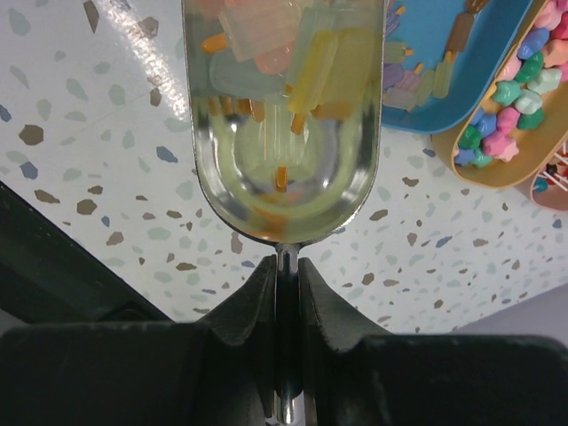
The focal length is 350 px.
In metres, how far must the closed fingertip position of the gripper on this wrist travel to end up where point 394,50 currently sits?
0.20

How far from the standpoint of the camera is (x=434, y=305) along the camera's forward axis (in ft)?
1.62

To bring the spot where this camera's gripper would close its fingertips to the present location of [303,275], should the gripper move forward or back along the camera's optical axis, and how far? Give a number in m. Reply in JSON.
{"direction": "back", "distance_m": 0.037}

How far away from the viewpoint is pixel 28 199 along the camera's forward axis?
0.29 metres

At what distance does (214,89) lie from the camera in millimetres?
113

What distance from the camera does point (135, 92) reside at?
0.844 feet

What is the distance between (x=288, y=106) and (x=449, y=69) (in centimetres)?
22.5

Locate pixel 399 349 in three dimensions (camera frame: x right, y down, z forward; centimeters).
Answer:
(1.0, 1.2, 3.3)

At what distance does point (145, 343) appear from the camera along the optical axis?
3.3 cm

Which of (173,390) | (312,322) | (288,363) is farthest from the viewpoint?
(288,363)

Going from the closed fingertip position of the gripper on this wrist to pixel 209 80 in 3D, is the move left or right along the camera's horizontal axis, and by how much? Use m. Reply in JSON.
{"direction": "left", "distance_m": 0.025}

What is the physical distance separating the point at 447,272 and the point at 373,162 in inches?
15.29

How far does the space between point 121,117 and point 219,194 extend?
0.632 feet

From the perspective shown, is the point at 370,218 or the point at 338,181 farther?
the point at 370,218

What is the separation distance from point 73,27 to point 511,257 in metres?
0.53

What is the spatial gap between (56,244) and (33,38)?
0.17m

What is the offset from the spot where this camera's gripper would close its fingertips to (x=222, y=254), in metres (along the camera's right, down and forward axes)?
(-0.071, 0.019, 0.216)

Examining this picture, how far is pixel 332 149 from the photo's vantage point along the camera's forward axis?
12.1 centimetres

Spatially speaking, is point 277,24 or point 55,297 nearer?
point 277,24

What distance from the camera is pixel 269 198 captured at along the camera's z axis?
12.4 centimetres

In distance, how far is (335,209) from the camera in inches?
4.87

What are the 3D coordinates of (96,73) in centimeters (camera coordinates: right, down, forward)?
(-13.8, -10.3, 24.5)

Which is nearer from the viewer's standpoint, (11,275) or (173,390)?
(173,390)

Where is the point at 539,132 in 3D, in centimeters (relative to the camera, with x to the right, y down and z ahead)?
(22.9, -7.9, 31.8)

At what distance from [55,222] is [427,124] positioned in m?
0.33

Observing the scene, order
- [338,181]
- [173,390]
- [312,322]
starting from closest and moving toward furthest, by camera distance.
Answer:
[173,390] → [312,322] → [338,181]

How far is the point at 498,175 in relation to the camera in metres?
0.33
